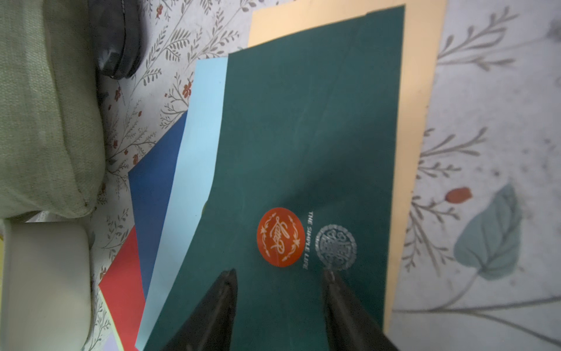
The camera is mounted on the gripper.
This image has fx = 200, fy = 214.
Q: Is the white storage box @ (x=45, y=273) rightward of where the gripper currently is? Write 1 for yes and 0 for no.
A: 0
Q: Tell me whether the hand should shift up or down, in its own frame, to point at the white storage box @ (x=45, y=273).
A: down
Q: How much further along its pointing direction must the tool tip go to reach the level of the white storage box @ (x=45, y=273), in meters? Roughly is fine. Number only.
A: 0.08
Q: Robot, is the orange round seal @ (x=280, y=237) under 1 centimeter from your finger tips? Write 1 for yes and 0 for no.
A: 0
